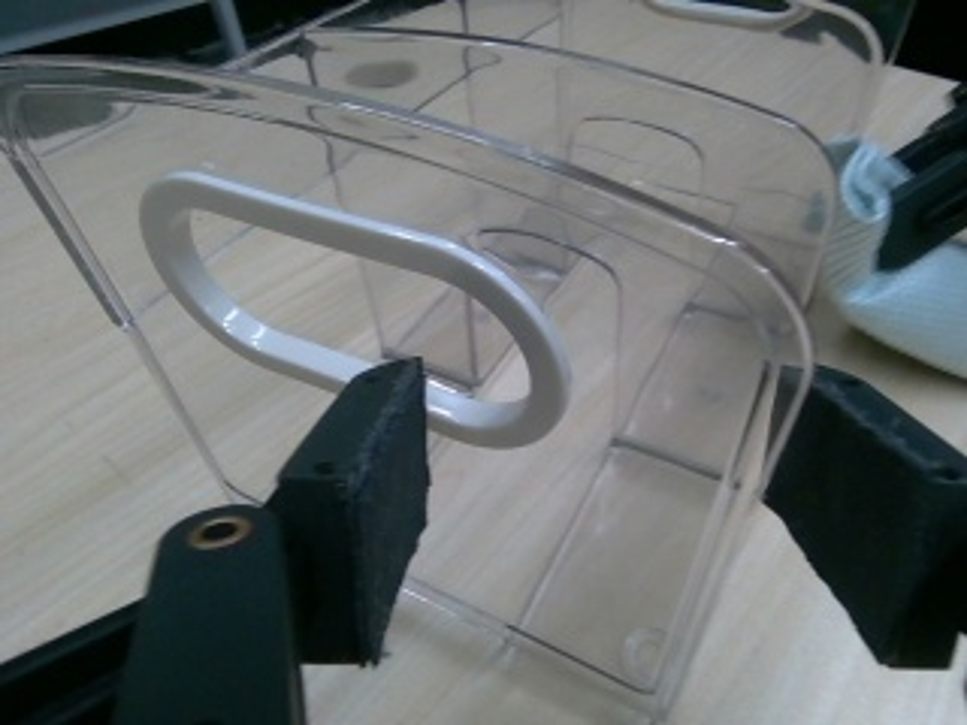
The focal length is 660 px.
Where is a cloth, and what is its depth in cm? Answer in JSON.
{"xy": [965, 309], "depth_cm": 22.7}
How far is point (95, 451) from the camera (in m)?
0.232
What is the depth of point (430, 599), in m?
0.193
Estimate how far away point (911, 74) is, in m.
0.460
